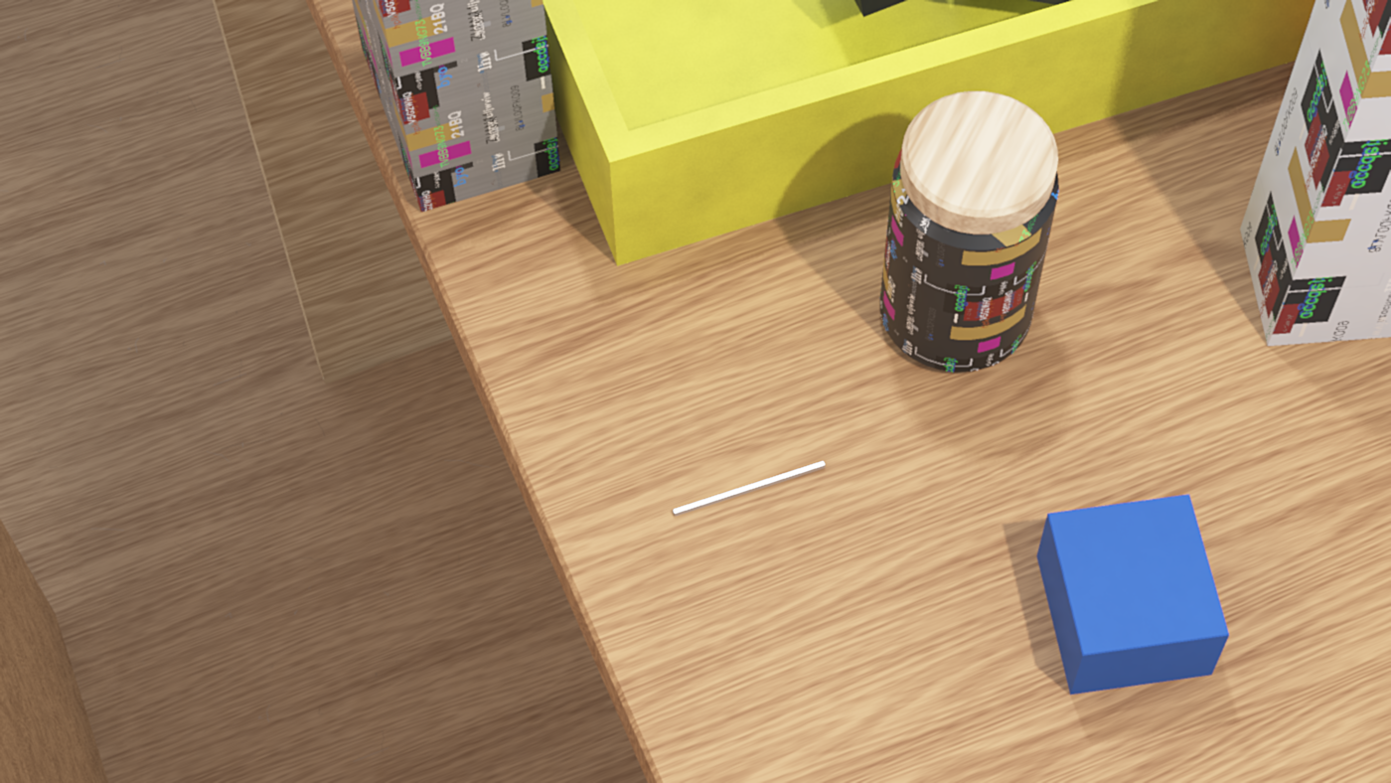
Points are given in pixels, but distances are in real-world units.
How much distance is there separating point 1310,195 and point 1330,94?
0.161 feet

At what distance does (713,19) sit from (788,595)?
0.29m

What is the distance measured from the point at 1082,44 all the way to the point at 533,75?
22.9cm

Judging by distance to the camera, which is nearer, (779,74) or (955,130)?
(955,130)

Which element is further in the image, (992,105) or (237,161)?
(237,161)

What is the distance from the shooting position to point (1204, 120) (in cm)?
104.2

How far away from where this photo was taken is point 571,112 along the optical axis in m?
1.00

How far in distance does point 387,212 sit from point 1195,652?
1138 mm

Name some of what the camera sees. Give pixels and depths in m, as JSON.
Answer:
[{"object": "jar", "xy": [968, 231], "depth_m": 0.888}]

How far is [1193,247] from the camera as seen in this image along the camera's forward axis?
3.308 ft

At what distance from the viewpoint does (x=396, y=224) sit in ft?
6.33

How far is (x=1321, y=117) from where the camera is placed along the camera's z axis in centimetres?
88.5

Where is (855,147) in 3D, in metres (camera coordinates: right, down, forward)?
(0.067, -0.102, 0.994)

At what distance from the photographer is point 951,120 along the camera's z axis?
35.42 inches

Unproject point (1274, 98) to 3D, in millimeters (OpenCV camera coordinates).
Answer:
(256, -129, 1047)

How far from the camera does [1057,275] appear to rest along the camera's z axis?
1.00 m

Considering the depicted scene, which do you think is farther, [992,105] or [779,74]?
[779,74]

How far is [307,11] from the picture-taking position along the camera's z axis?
5.502 feet
